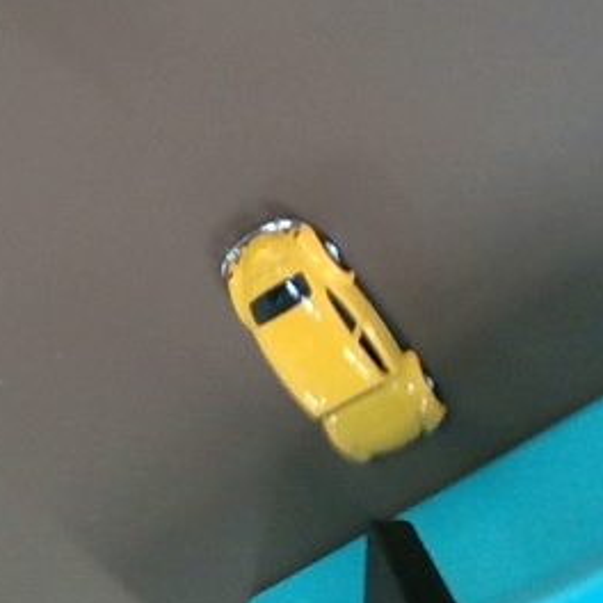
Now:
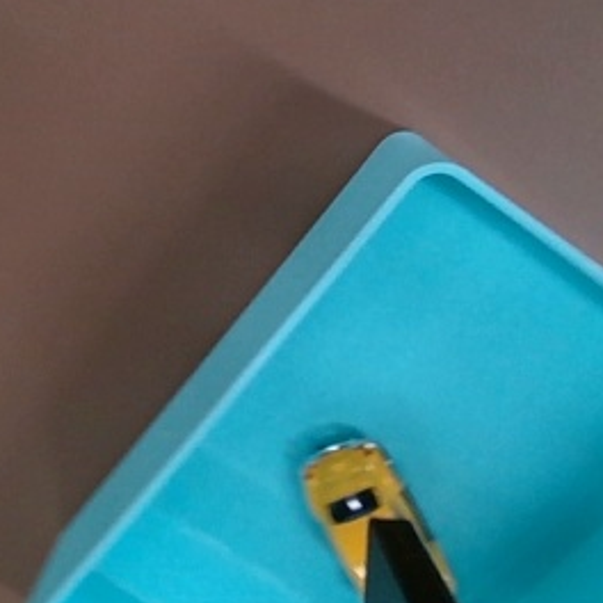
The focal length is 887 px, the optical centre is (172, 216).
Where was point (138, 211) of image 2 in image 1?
[480, 265]
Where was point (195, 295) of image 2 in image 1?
[510, 380]
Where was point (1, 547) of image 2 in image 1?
[169, 582]
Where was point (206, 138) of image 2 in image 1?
[601, 204]
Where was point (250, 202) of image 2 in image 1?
out of view
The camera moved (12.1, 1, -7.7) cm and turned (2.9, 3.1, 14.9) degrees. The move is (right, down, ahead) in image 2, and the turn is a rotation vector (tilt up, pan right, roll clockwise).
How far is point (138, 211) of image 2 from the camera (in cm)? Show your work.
Match in image 1: (480, 265)
Lens distortion: small
Without the rotation = (480, 265) rotated by (-2.9, -3.1, -14.9) degrees = (436, 235)
Shift in x = 436 - 138 = 298 px
Pixels from centre = 436 - 172 = 264 px
Depth = (focal length * move right - pixels from centre * move ahead) / shift = (887 * 12.1 - 264 * (-7.7)) / 298 = (10732.7 - (-2032.8)) / 298 = 12765.5 / 298 = 42.8 cm
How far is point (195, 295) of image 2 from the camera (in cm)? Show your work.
Match in image 1: (510, 380)
Lens distortion: small
Without the rotation = (510, 380) rotated by (-2.9, -3.1, -14.9) degrees = (495, 337)
Shift in x = 495 - 195 = 300 px
Pixels from centre = 495 - 172 = 323 px
Depth = (focal length * move right - pixels from centre * move ahead) / shift = (887 * 12.1 - 323 * (-7.7)) / 300 = (10732.7 - (-2487.1)) / 300 = 13219.8 / 300 = 44.1 cm
